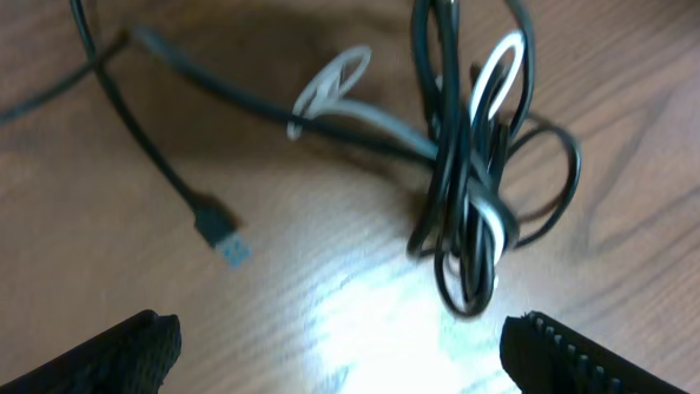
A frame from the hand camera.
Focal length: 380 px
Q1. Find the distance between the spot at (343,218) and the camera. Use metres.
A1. 0.213

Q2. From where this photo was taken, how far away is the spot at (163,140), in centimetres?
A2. 19.9

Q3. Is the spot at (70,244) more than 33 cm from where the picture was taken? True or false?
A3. false

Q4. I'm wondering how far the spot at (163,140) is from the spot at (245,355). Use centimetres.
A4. 12.5

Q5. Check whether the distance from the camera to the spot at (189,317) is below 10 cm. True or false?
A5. false

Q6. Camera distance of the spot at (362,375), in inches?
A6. 8.7

